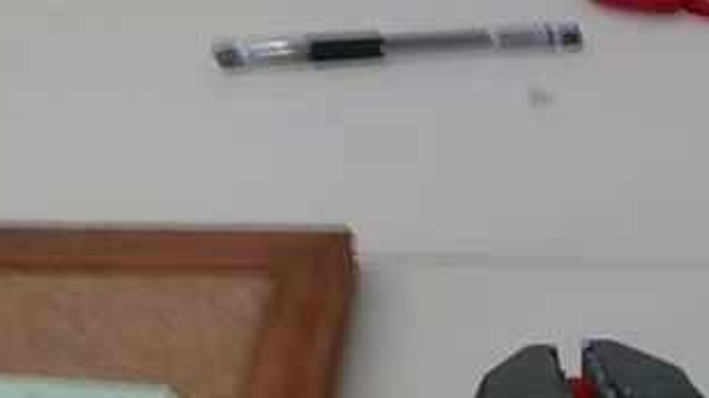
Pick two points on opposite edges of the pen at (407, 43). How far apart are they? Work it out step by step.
True span ≈ 15.0 cm
Edges: (215, 55), (580, 33)
Apparent span = √((580 − 215)² + (55 − 33)²) = 366 px
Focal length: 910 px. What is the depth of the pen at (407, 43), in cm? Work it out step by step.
Distance = focal length × true span ÷ apparent span = 910 × 15.0 ÷ 366 = 37.3 cm
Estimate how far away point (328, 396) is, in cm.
20.0
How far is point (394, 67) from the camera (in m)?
0.359
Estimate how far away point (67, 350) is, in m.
0.206
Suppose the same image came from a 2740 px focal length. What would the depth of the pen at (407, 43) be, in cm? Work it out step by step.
Distance = focal length × true span ÷ apparent span = 2740 × 15.0 ÷ 366 = 112.3 cm
